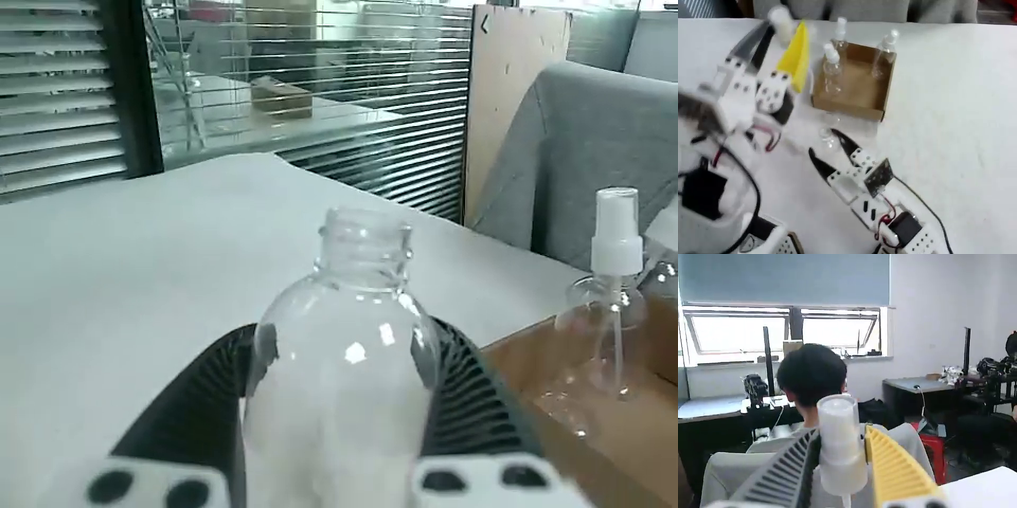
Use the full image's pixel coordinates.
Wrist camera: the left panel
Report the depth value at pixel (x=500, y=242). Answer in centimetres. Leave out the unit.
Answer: 53.8
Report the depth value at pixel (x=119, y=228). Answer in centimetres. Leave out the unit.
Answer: 52.8
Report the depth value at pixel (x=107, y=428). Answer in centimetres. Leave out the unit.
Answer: 28.2
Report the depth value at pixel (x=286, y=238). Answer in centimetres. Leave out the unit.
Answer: 52.4
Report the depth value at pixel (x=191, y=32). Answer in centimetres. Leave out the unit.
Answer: 74.9
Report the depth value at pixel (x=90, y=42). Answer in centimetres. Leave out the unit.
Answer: 64.5
